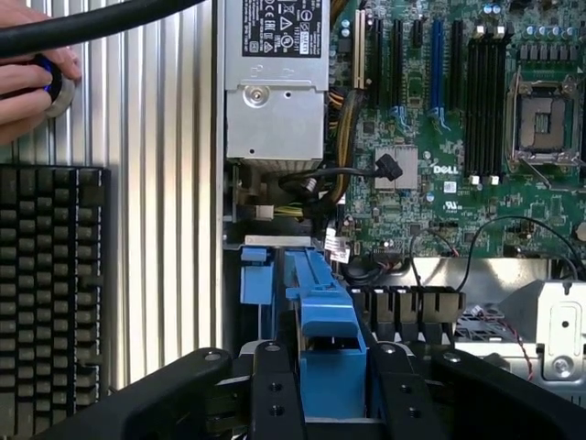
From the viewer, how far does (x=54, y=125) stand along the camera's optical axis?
15.69 inches

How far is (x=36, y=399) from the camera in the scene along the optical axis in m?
0.375

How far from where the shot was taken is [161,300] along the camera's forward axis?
408 millimetres

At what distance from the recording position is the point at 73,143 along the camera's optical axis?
400mm

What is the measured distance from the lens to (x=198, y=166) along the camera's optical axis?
1.305 feet

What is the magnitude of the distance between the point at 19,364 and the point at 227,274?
293 millimetres

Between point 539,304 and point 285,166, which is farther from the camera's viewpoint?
point 539,304

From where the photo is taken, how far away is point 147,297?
0.410 m

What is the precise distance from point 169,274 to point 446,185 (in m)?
0.319

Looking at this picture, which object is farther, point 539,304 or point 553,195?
point 553,195

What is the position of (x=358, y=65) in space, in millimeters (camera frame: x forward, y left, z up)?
(362, -66, 160)

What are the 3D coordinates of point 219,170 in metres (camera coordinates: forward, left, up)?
(0.228, 0.046, 0.034)

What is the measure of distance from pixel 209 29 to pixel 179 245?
9.45 inches

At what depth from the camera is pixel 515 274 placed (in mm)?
400

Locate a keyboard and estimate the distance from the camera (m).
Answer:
(51,284), 0.375 m

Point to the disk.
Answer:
(323, 302)

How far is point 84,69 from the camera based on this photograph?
0.395m

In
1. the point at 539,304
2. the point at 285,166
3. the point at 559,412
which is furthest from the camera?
the point at 539,304

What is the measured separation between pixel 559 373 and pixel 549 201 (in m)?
0.178
